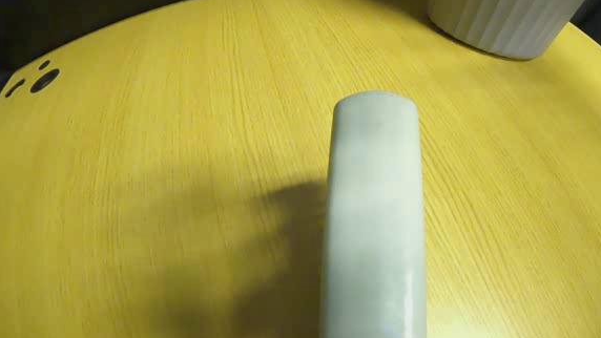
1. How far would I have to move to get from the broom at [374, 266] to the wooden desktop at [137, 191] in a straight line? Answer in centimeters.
21.9 cm
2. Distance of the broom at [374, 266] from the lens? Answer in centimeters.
9.8 cm
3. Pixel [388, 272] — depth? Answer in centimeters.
9.6 cm
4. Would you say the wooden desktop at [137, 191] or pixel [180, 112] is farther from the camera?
Pixel [180, 112]
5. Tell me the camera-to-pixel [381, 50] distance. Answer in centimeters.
34.7 cm
